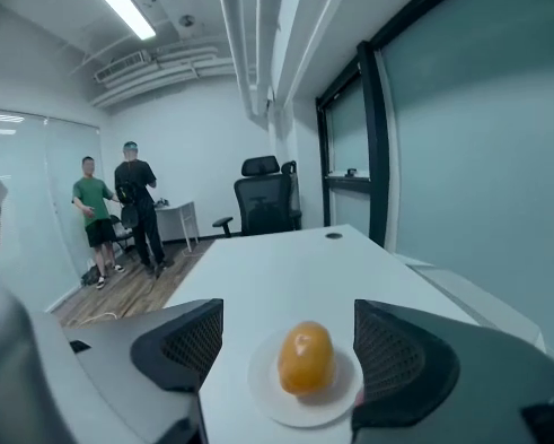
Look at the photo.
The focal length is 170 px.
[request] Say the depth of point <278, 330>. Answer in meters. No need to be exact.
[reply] 0.28 m.
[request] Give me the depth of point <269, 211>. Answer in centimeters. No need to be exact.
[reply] 155 cm.
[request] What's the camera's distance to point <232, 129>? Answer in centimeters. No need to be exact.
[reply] 264 cm.
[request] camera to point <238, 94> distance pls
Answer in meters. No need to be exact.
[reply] 2.49 m.
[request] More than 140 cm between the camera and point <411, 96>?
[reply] Nope.
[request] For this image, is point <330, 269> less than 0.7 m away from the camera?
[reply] Yep.
